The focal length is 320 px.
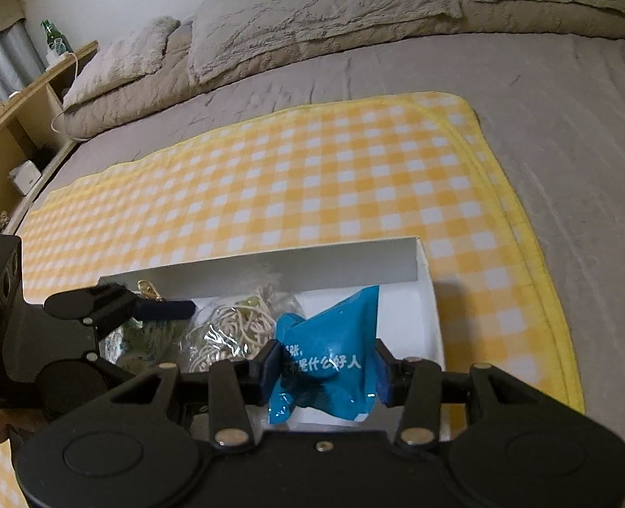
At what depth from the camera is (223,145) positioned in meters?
0.468

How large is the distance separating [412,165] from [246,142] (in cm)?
25.3

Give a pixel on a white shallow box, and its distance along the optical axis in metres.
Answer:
[278,266], 0.240 metres

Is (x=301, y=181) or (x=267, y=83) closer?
(x=301, y=181)

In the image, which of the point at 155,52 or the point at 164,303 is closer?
the point at 164,303

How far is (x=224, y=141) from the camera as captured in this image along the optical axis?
475mm

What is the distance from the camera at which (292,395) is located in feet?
0.407

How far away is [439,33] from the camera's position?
58.1cm

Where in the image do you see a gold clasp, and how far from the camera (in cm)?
[150, 289], 26.3 cm

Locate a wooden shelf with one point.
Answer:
(27, 113)

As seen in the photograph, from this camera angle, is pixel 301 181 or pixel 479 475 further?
pixel 301 181

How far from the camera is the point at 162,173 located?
484 mm

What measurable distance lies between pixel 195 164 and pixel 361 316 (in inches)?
16.94

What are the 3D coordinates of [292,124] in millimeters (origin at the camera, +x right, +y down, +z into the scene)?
(-31, -191, 441)

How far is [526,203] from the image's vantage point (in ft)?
0.823

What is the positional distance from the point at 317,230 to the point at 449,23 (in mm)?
669

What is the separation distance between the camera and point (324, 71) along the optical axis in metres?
0.571

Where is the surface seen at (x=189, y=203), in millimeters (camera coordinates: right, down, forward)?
(-166, -68, 400)

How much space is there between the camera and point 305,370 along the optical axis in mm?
122

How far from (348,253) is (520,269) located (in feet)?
0.462
